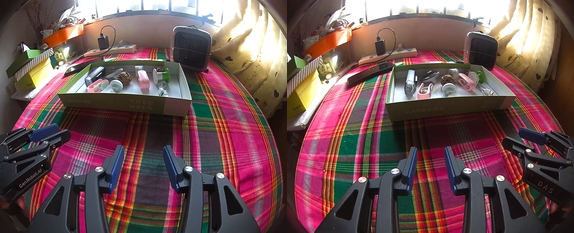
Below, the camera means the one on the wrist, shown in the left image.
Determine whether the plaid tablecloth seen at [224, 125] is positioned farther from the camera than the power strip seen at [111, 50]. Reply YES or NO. NO.
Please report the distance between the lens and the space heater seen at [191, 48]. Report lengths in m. 0.231 m.
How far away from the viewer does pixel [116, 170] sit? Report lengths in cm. 8.2 cm.
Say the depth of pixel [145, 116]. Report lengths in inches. 6.8 in.
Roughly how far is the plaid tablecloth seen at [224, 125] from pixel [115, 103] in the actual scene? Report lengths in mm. 188 mm.
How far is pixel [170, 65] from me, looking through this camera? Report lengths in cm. 23.8 cm.
